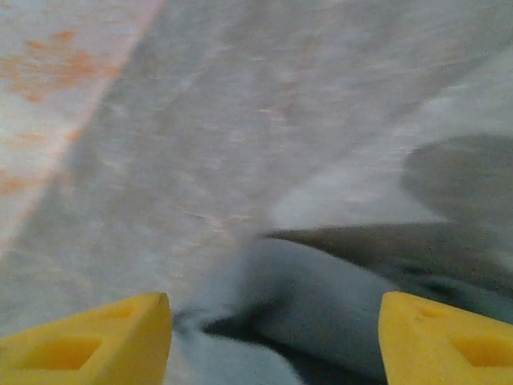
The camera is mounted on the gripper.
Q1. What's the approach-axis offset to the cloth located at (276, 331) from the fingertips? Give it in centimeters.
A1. The along-axis distance from the fingertips to the cloth works out to 5.3 centimeters.

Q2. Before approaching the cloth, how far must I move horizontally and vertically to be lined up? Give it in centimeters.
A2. Lining the jaws up with the cloth requires a translation of 0.1 centimeters right and 6.9 centimeters down.

